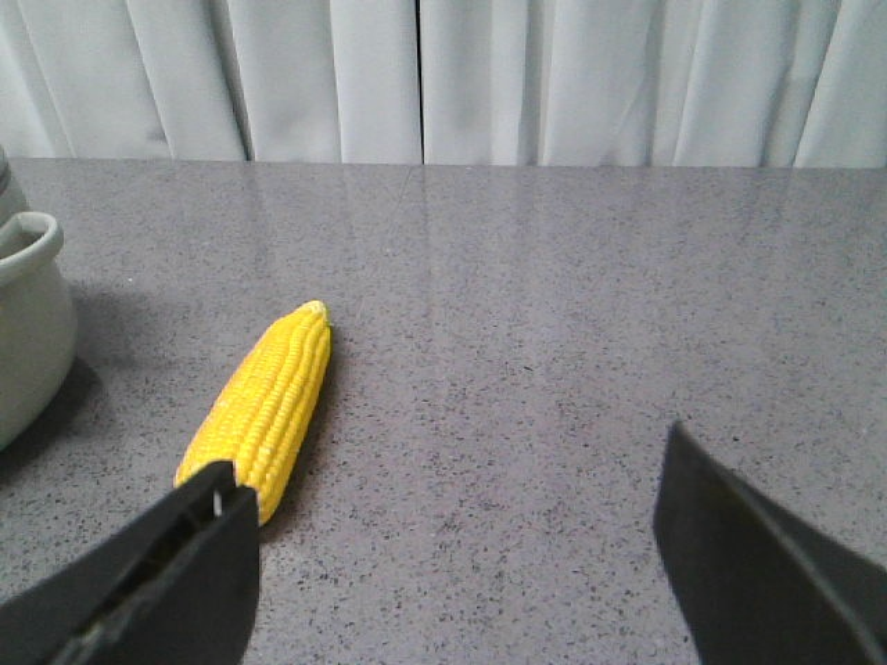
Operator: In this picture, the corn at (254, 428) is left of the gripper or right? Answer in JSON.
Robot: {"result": "left"}
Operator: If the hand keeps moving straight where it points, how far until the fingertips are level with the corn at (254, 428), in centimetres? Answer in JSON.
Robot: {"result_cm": 19.4}
